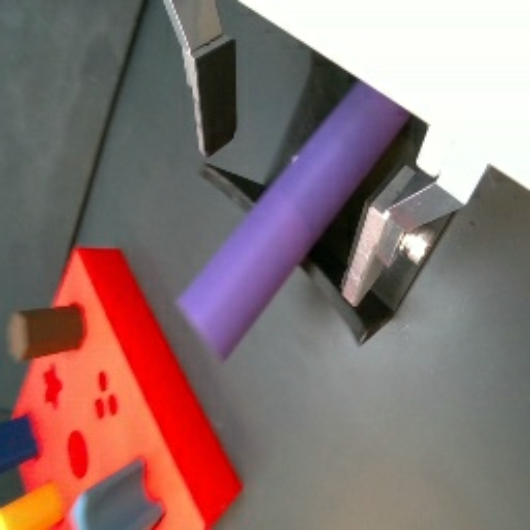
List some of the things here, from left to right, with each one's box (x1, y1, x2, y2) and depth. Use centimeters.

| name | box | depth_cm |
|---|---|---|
| brown peg | [8, 306, 85, 360] | 27.7 |
| red shape sorter block | [14, 248, 240, 530] | 29.8 |
| purple cylinder | [176, 83, 408, 358] | 15.8 |

